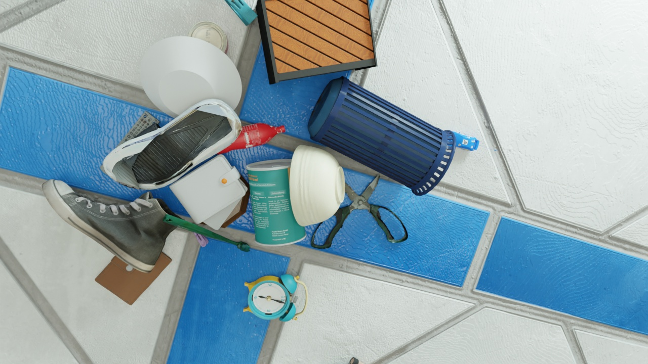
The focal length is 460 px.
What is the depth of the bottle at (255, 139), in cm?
87.1
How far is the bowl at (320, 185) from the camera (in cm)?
85.0
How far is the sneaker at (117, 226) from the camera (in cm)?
83.0
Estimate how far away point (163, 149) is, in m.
0.79
